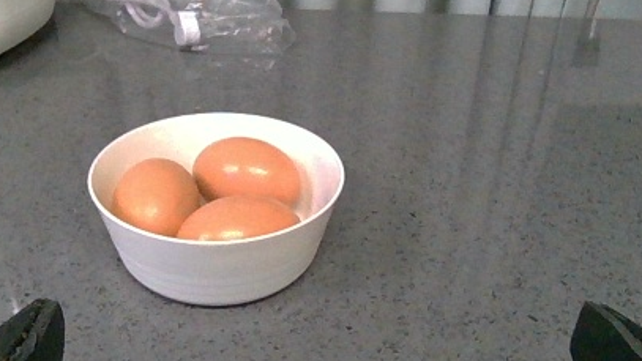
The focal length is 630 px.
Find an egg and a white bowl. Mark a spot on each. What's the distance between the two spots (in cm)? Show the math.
Egg: pixel (232, 164), depth ≈ 31.6 cm
White bowl: pixel (232, 273), depth ≈ 25.8 cm
Offset across the image ≈ 4.6 cm
Depth offset = 31.6 - 25.8 = 5.8 cm
Straight-line distance = √(offset across the image² + depth offset²) = √(4.6² + 5.8²) = 7.4 cm
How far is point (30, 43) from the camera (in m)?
0.589
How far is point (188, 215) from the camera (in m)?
0.288
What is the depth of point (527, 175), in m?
0.387
